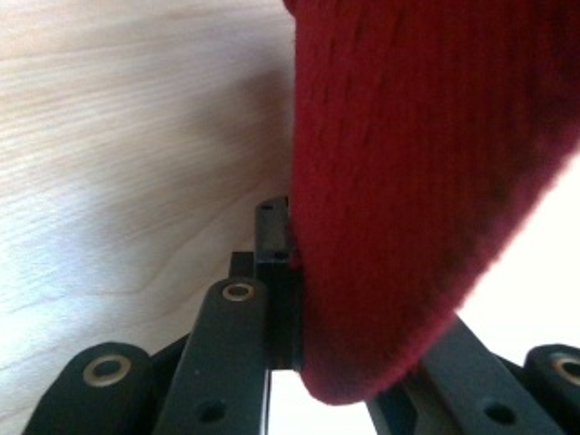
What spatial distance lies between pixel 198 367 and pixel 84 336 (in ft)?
0.22

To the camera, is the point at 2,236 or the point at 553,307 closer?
the point at 2,236

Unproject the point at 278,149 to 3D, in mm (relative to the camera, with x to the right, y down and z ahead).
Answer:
(-5, -27, 159)

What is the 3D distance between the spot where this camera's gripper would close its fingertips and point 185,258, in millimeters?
38

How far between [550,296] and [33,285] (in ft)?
0.62

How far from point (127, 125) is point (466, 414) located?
0.14m

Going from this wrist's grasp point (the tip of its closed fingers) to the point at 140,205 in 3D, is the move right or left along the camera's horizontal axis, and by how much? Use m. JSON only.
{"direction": "left", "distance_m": 0.052}

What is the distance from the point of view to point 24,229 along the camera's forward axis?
0.373 ft

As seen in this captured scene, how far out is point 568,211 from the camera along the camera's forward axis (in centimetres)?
19.8

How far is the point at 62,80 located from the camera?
0.465ft

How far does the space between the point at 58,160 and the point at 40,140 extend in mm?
10

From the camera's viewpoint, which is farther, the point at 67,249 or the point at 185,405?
the point at 67,249

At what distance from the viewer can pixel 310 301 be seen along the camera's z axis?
0.276 feet

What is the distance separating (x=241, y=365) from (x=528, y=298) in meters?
0.15

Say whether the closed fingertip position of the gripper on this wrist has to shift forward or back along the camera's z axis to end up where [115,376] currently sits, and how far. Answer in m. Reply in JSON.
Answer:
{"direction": "back", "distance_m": 0.057}

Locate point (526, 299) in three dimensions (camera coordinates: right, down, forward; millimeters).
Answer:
(94, 33, 163)

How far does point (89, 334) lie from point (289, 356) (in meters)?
0.06

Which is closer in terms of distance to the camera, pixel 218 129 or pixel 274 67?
pixel 218 129

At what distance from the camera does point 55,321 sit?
105mm

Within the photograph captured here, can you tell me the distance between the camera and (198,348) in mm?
61

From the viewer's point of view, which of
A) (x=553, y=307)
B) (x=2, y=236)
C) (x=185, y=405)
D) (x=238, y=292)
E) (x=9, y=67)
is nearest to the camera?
(x=185, y=405)

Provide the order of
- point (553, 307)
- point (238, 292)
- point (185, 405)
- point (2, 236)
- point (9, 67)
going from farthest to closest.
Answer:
point (553, 307)
point (9, 67)
point (2, 236)
point (238, 292)
point (185, 405)

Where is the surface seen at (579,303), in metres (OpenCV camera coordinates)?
(0.120, 0.036, 0.171)

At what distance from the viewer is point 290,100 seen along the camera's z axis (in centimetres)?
17.4

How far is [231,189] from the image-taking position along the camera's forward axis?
14.3 cm

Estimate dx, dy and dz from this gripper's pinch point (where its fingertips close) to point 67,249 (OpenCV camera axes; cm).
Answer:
(-6.9, 0.2, 0.1)

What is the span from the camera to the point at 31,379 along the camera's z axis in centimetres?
9.7
